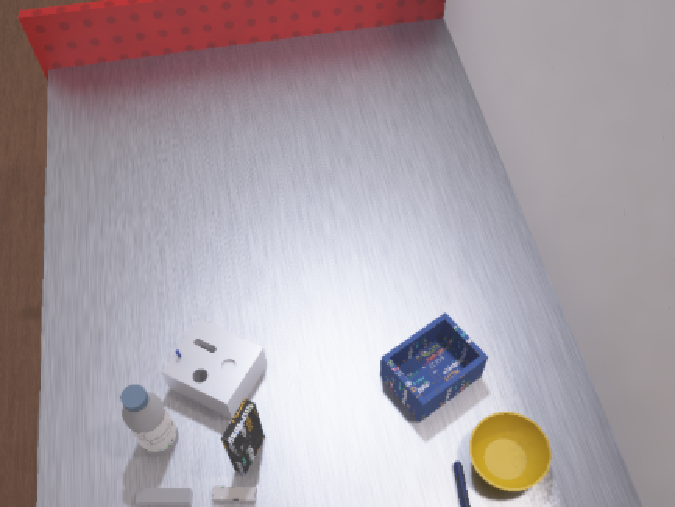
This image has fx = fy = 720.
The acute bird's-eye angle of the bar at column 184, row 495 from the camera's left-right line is 1 degree.
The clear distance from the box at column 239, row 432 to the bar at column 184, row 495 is 2.3 inches.
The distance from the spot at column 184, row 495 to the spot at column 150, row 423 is 4.2 inches.
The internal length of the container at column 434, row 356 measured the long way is 3.9 inches.
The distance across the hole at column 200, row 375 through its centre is 0.8 inches.
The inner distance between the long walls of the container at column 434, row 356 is 2.8 inches.
